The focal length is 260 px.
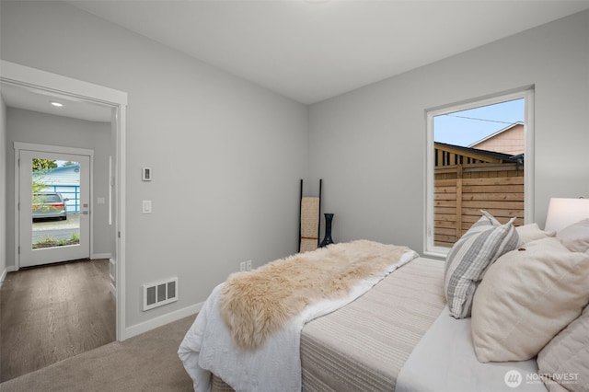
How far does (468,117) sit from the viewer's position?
274 centimetres

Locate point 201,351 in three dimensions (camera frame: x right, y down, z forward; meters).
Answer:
(-0.49, 0.82, 1.36)

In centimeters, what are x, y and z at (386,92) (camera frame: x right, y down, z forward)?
(111, -125, 313)

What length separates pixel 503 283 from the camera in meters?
0.91

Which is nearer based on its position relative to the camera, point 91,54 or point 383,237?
point 91,54

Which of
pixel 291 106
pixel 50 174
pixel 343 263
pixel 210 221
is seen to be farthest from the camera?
pixel 50 174

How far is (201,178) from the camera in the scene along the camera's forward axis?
275 cm

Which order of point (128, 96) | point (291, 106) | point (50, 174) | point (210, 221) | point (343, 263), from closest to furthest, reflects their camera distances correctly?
point (343, 263), point (128, 96), point (210, 221), point (291, 106), point (50, 174)

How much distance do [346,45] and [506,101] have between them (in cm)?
163

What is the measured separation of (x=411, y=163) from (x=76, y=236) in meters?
5.95

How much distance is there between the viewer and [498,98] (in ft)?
8.18

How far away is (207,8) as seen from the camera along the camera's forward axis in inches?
79.7

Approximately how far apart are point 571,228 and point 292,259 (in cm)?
159

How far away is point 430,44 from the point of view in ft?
8.05

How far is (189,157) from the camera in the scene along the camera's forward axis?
2650mm

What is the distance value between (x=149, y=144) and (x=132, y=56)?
0.77 metres

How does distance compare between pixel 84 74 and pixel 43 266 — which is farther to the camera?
pixel 43 266

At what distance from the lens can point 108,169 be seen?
513cm

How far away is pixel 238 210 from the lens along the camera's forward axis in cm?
311

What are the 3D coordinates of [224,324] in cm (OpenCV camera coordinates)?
(-36, 65, 131)

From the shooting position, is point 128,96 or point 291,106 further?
point 291,106

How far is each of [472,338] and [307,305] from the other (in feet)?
2.16

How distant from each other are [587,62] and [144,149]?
368 centimetres
